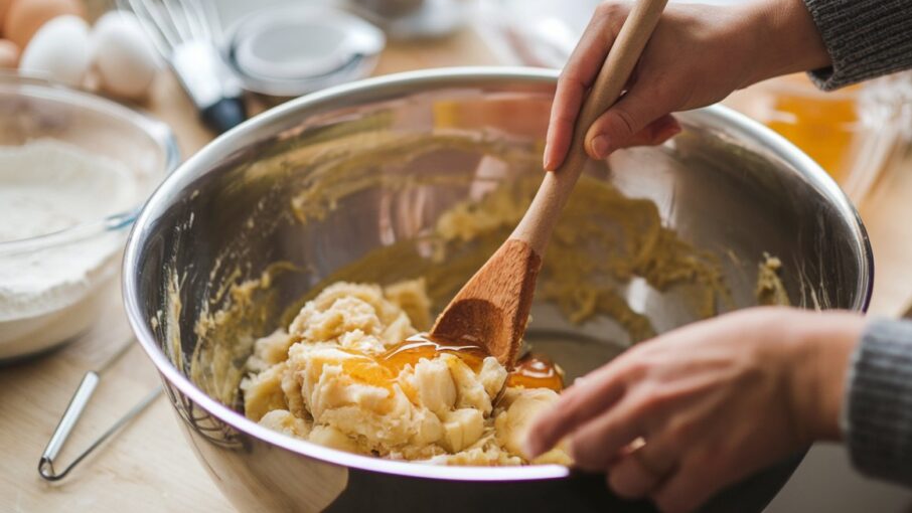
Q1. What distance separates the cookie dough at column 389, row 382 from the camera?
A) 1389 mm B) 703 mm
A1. B

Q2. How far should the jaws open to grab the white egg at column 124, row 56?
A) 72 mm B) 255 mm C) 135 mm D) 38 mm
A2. D

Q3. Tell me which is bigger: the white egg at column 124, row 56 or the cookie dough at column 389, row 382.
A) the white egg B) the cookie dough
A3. B

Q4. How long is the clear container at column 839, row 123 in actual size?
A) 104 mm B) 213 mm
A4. A

